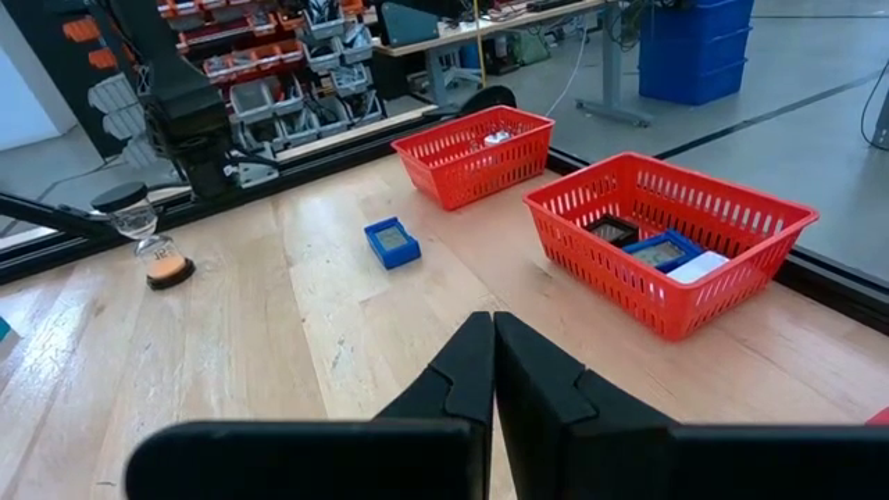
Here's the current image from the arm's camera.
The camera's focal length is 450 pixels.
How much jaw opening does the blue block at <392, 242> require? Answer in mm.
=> 39 millimetres.
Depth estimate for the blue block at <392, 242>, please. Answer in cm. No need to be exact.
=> 42 centimetres.
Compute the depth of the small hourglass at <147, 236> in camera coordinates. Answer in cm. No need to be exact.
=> 44 centimetres.
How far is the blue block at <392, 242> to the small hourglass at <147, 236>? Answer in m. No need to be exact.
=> 0.25 metres.
